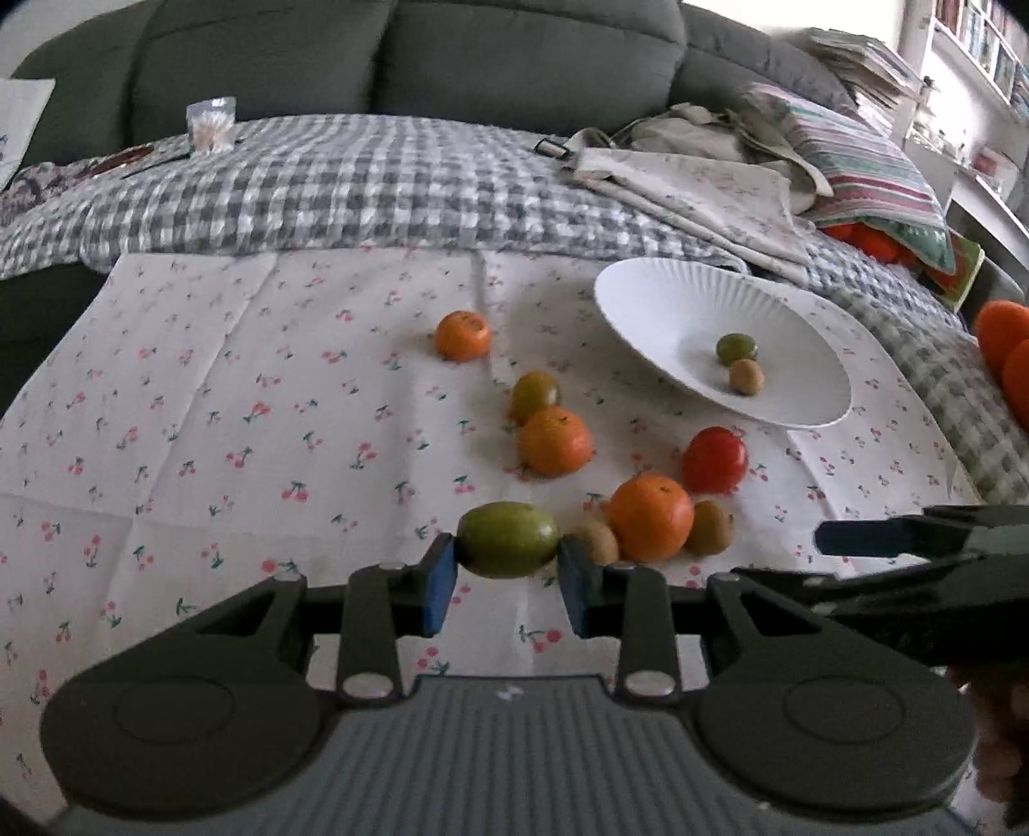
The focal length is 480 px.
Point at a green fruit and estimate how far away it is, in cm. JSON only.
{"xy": [501, 538], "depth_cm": 14.0}
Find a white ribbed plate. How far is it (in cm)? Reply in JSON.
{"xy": [669, 308], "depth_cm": 37.9}
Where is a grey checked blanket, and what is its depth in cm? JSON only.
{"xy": [301, 181], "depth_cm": 40.0}
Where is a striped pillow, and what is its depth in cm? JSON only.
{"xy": [880, 190], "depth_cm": 51.2}
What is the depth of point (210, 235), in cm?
37.7
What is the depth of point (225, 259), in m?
0.384
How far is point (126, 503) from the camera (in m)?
0.196
